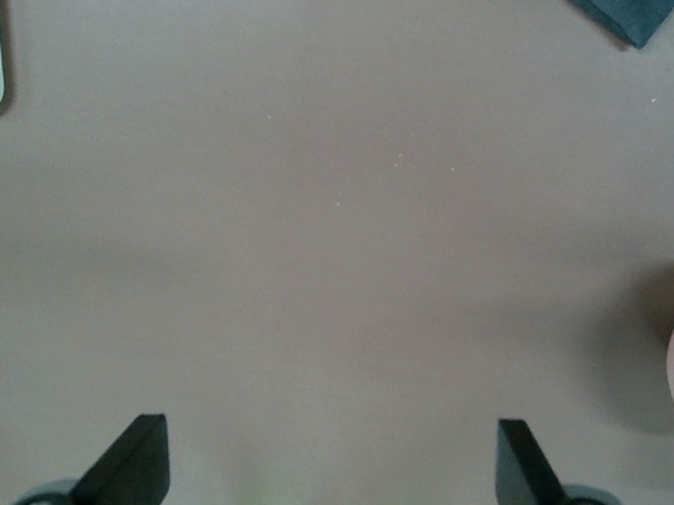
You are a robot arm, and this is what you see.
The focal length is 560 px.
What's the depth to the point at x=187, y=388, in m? 0.641
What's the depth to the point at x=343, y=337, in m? 0.601
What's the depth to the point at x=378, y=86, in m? 0.518
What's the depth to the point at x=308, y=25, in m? 0.508
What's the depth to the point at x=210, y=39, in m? 0.522
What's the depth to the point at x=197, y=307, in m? 0.609
